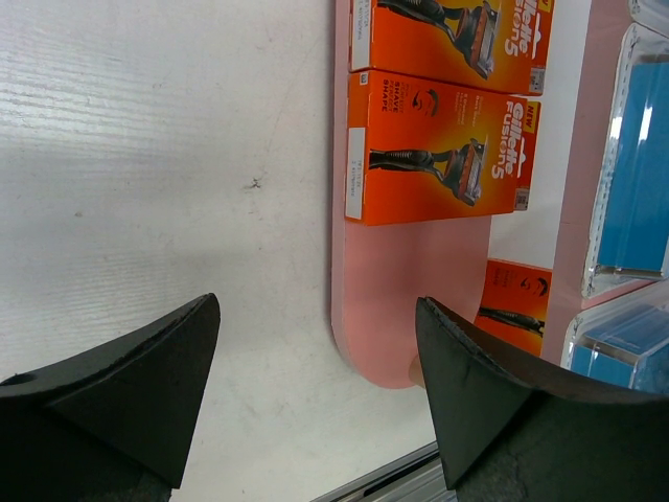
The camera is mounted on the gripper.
- the spot at (202,338) or the spot at (518,43) in front: spot at (202,338)
- farther target (the spot at (601,178), the spot at (158,396)): spot at (601,178)
- the pink tier @ (389,295) range from camera (centimetres): 34.1
